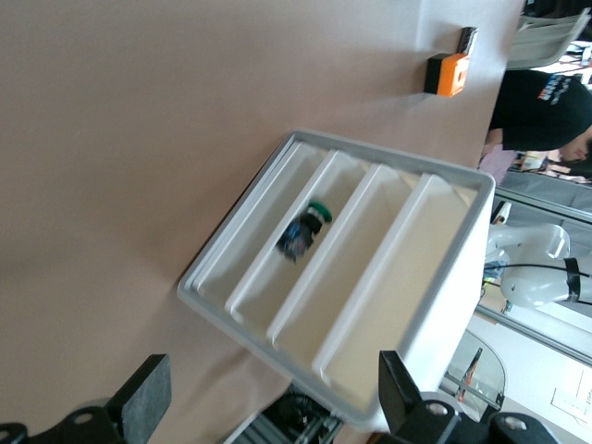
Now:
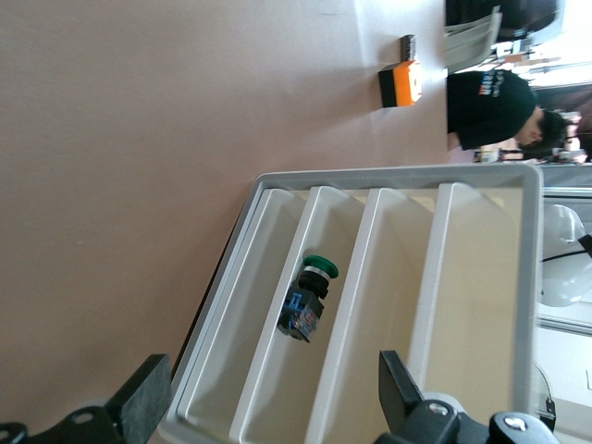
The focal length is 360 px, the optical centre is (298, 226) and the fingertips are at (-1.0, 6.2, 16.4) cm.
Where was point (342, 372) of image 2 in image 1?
[311, 288]
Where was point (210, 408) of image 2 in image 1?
[215, 288]
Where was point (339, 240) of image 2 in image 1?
[342, 195]
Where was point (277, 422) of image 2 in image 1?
[259, 307]
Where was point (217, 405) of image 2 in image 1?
[221, 288]
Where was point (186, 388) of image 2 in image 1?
[202, 270]
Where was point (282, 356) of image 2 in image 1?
[274, 267]
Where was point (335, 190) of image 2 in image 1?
[347, 156]
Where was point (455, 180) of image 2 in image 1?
[434, 173]
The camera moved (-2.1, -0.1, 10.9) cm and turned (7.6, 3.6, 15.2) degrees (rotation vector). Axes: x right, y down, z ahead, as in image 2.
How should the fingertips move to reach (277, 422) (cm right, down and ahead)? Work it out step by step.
Same point in image 1: (259, 307)
Lens distortion: small
Corrected for the turn = (259, 307) rotated by (-7.6, -3.6, -15.2) degrees = (264, 370)
Parallax in y = 370 - 422 = -52 px
Pixels from centre = 370 - 226 = 144 px
Depth = (focal length × move down - pixels from centre × move ahead) / parallax = (360 × (-0.1) - 144 × 10.9) / (-52) = (-36 - 1569.6) / (-52) = -1605.6 / (-52) = 30.9 cm
Right of the camera ≈ -1.9 cm
Down from the camera ≈ 17.0 cm
Offset = (right, down, depth) - fingertips = (-1.9, 17.0, 30.9) - (-1.0, 6.2, 16.4) = (-0.9, 10.8, 14.5) cm
Between the fingers? no
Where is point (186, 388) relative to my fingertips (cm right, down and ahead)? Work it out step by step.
Same point in image 1: (202, 270)
Lens distortion: small
Corrected for the turn = (202, 270) rotated by (-7.6, -3.6, -15.2) degrees = (196, 348)
Parallax in y = 348 - 388 = -40 px
Pixels from centre = 348 - 226 = 122 px
Depth = (focal length × move down - pixels from centre × move ahead) / parallax = (360 × (-0.1) - 122 × 10.9) / (-40) = (-36 - 1329.8) / (-40) = -1365.8 / (-40) = 34.1 cm
Right of the camera ≈ -10.8 cm
Down from the camera ≈ 15.6 cm
Offset = (right, down, depth) - fingertips = (-10.8, 15.6, 34.1) - (-1.0, 6.2, 16.4) = (-9.8, 9.4, 17.7) cm
Between the fingers? no
